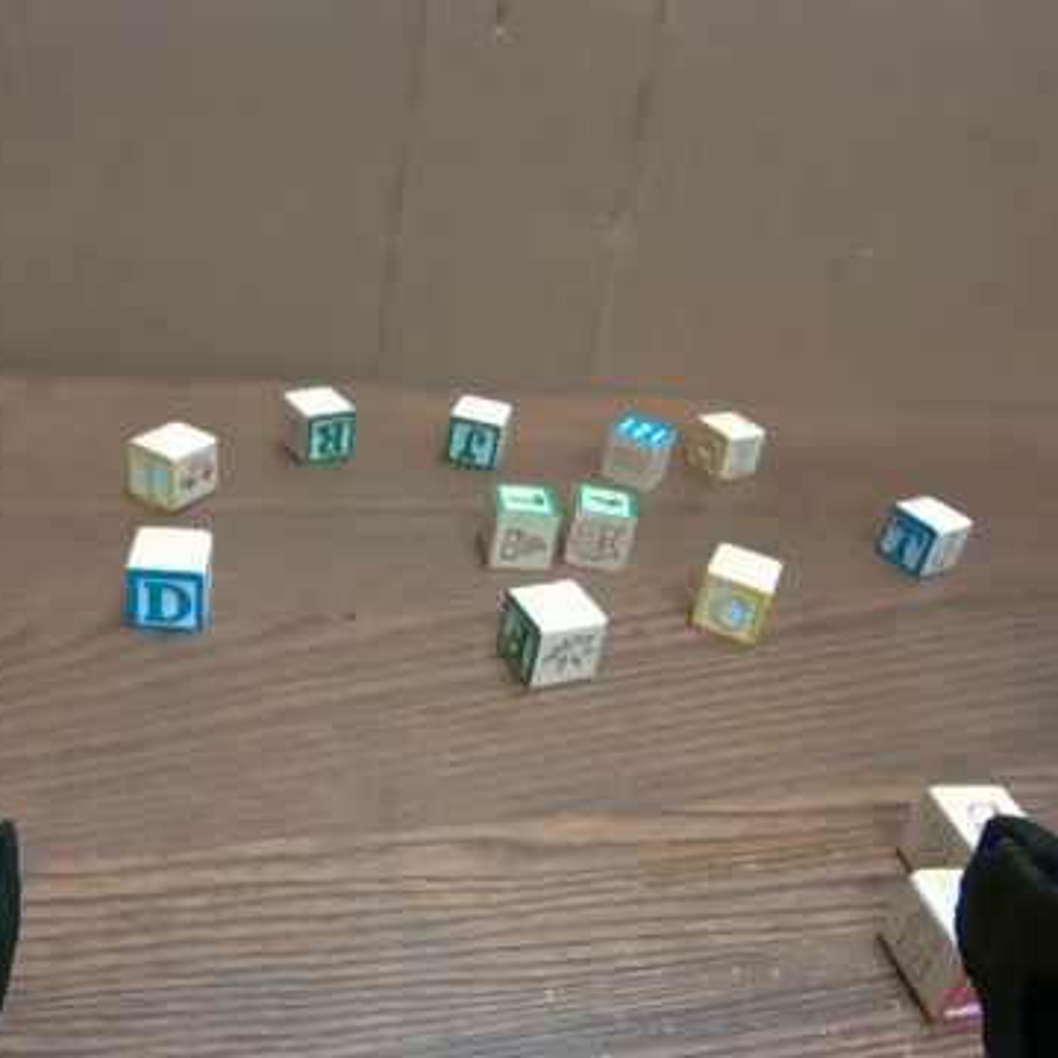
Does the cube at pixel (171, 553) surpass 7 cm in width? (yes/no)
no

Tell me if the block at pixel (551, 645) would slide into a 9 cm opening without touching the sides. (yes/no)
yes

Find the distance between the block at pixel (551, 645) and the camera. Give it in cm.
37.4 cm

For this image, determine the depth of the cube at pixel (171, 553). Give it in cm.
37.6 cm

